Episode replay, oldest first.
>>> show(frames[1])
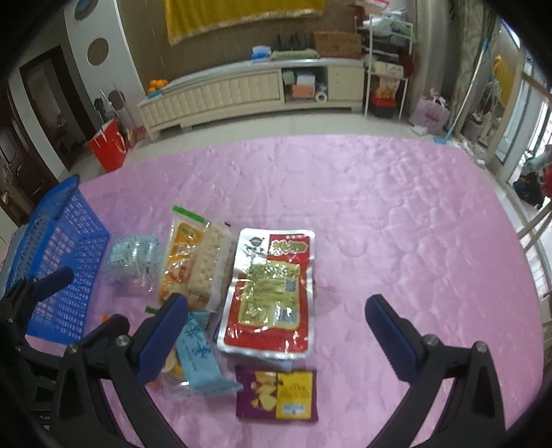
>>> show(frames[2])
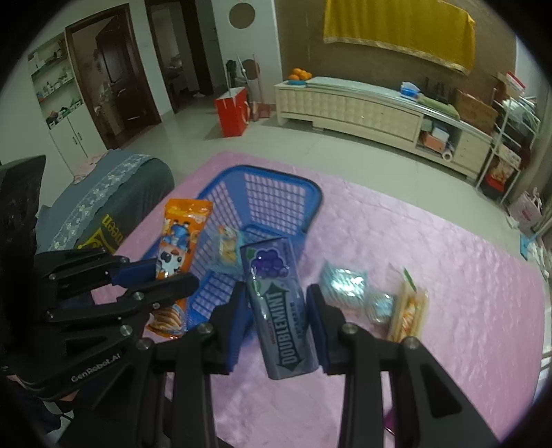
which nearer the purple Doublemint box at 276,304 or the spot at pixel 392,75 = purple Doublemint box at 276,304
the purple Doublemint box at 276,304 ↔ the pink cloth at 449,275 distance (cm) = 39.0
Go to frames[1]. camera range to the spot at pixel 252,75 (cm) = 108.7
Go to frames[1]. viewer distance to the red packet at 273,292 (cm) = 18.3
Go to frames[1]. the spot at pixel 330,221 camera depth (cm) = 24.5
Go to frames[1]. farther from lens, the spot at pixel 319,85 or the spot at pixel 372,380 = spot at pixel 319,85
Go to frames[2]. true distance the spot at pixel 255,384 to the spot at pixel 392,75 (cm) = 191.8
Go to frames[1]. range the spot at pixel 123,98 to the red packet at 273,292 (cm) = 224.8
